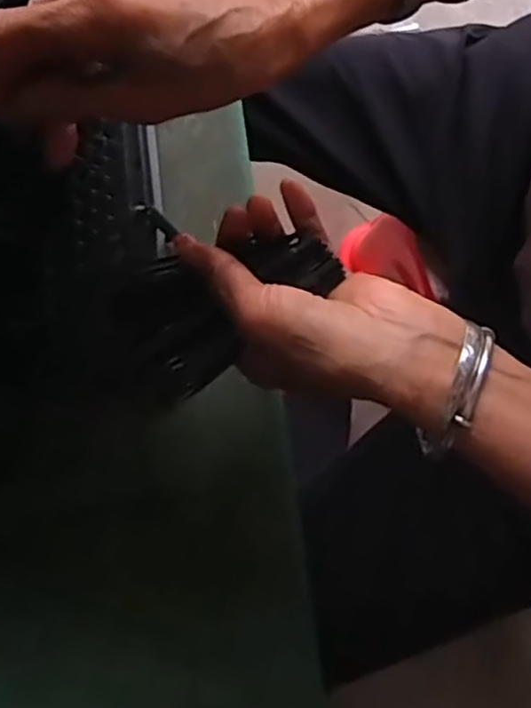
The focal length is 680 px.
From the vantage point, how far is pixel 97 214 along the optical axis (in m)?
0.378

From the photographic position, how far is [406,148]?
1.702 ft

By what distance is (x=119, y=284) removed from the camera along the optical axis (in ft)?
1.183

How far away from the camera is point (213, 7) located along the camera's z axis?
0.254 metres

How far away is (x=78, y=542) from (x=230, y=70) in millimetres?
326

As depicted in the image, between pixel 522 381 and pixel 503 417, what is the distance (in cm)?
2.1

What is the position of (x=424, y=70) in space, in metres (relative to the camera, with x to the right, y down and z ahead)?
(0.129, -0.229, 0.506)

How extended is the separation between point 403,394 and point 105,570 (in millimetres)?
267

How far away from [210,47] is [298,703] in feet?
1.340

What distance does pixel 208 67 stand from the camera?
262 mm

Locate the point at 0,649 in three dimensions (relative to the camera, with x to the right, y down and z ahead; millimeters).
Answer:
(-157, 162, 479)

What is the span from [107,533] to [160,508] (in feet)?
0.116

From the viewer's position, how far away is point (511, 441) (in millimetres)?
305

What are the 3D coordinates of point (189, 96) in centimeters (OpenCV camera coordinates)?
(-3.3, -11.2, 27.5)

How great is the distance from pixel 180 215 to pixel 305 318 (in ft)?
0.625

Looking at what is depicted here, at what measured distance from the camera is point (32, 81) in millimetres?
263

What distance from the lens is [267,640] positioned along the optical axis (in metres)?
0.500

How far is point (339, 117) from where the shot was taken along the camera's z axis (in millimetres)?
543
